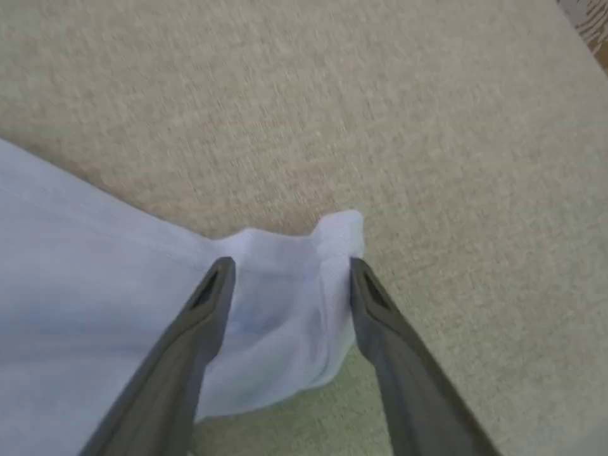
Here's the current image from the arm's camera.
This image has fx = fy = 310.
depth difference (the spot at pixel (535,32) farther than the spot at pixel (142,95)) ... 3.7 cm
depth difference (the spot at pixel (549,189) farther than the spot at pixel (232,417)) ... 3.2 cm
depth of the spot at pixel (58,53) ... 13.4 cm
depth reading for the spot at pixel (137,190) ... 12.3 cm
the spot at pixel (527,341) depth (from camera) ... 13.6 cm
